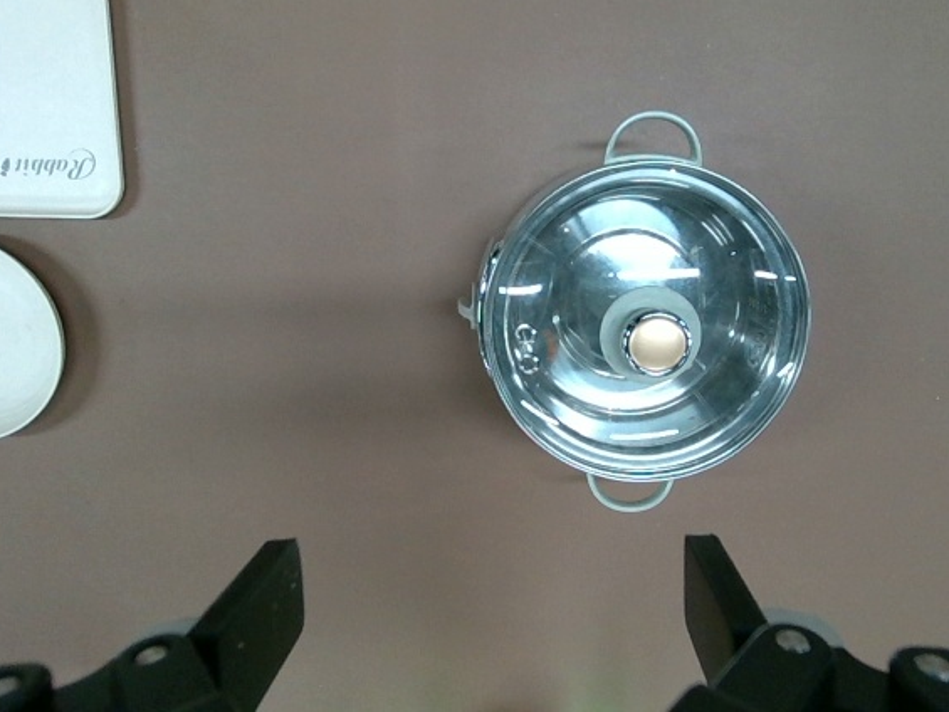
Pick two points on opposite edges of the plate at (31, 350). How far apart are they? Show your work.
True size ≈ 14.3 cm
Opposite edges: (29, 272), (29, 422)
Apparent size = 422 − 272 = 150 px
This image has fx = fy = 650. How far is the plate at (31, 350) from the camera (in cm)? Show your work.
Depth = focal length × true size / apparent size = 650 × 14.3 / 150 = 62.0 cm
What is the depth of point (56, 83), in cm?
57.8
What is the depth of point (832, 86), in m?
0.576
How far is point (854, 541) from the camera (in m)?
0.648
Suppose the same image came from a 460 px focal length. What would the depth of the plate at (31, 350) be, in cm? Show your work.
Depth = focal length × true size / apparent size = 460 × 14.3 / 150 = 43.9 cm
